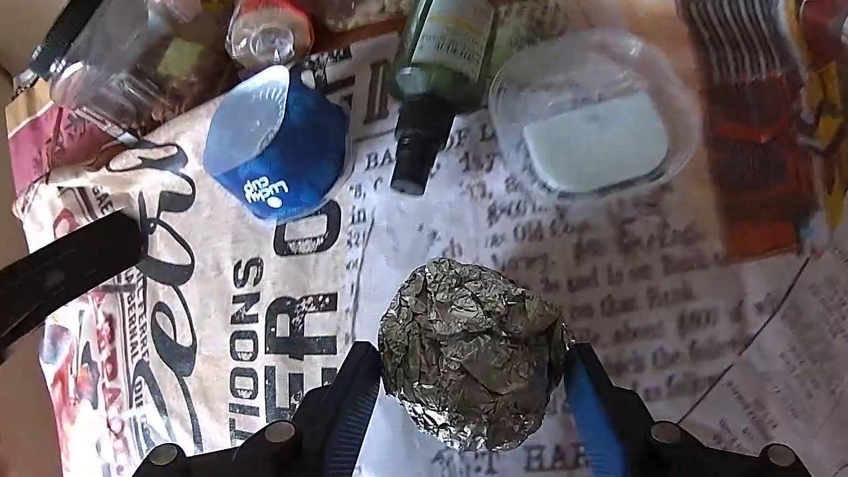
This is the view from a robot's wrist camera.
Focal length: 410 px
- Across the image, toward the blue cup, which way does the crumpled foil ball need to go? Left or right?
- Left.
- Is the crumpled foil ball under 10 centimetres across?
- Yep.
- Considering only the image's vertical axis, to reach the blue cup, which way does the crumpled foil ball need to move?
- Up.
